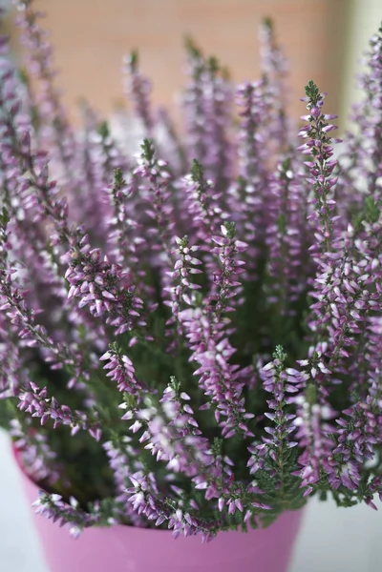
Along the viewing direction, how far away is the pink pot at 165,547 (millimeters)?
451

